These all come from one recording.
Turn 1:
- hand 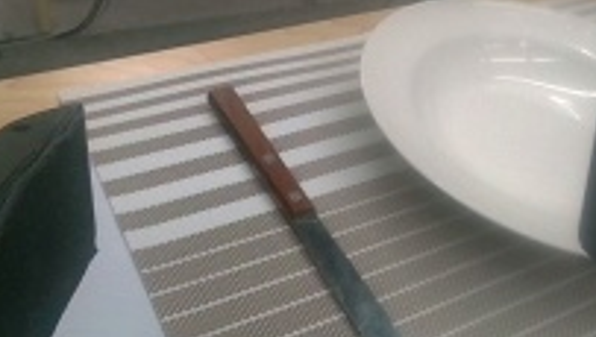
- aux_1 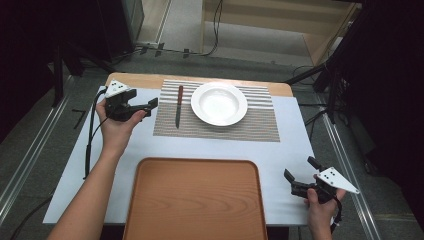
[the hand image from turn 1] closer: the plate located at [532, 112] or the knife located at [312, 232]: The knife.
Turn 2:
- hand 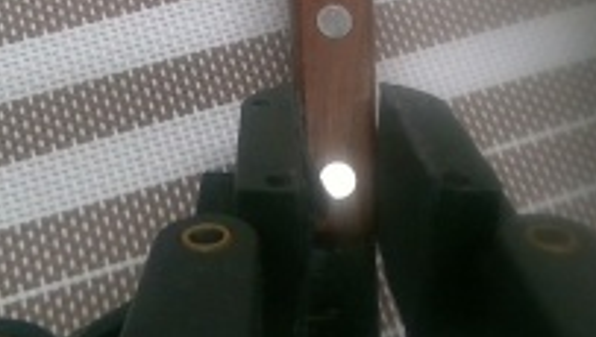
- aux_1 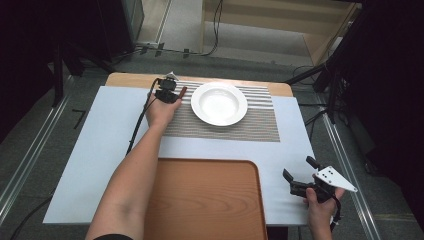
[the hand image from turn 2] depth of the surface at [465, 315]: 8 centimetres.
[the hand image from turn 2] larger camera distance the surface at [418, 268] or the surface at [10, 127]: The surface at [10, 127].
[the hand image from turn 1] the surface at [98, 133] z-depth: 33 centimetres.
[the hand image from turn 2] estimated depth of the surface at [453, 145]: 9 centimetres.
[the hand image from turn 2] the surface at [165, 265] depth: 7 centimetres.
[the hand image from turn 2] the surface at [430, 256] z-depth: 8 centimetres.
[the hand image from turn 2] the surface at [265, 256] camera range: 8 centimetres.
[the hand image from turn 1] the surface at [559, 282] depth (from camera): 30 centimetres.
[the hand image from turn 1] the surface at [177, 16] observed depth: 172 centimetres.
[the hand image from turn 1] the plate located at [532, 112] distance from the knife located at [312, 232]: 17 centimetres.
